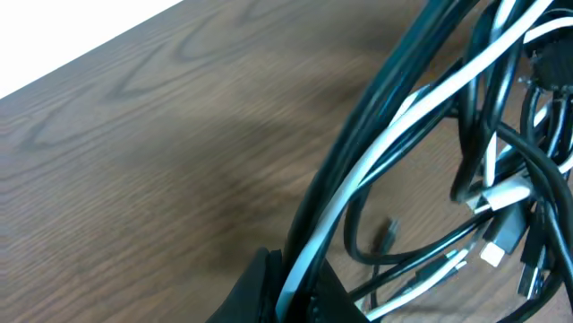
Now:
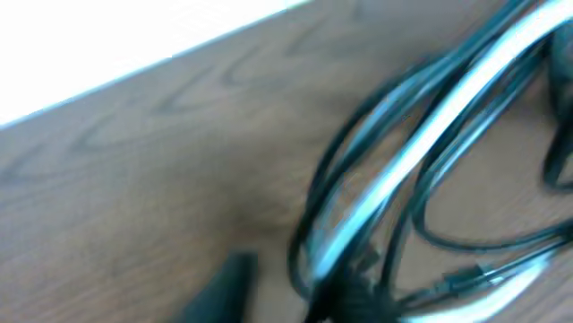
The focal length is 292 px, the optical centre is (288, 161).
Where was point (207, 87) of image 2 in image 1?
[160, 66]
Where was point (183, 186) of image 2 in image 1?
[145, 173]
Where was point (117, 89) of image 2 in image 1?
[63, 78]
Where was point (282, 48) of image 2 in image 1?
[237, 16]
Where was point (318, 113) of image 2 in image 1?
[279, 82]
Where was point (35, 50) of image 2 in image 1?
out of view
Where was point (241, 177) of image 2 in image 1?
[204, 157]
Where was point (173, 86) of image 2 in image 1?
[124, 69]
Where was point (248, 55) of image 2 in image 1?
[201, 27]
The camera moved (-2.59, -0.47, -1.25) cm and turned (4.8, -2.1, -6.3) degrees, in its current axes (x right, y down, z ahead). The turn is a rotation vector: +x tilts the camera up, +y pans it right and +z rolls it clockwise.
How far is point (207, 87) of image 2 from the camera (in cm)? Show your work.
Match in image 1: (160, 66)
Lens distortion: small
With the camera's turn undone = (160, 66) rotated by (-4.8, 2.1, 6.3) degrees = (185, 81)
Parallax in x = 185 − 207 = -22 px
Pixels from centre = 185 − 288 = -103 px
Depth = (focal length × move right − pixels from centre × move ahead) / parallax = (292 × (-2.59) − (-103) × (-1.25)) / (-22) = (-756.28 − 128.75) / (-22) = -885.03 / (-22) = 40.2 cm
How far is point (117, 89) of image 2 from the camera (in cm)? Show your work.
Match in image 1: (63, 78)
Lens distortion: small
With the camera's turn undone = (63, 78) rotated by (-4.8, 2.1, 6.3) degrees = (93, 83)
Parallax in x = 93 − 117 = -24 px
Pixels from centre = 93 − 288 = -195 px
Depth = (focal length × move right − pixels from centre × move ahead) / parallax = (292 × (-2.59) − (-195) × (-1.25)) / (-24) = (-756.28 − 243.75) / (-24) = -1000.03 / (-24) = 41.7 cm
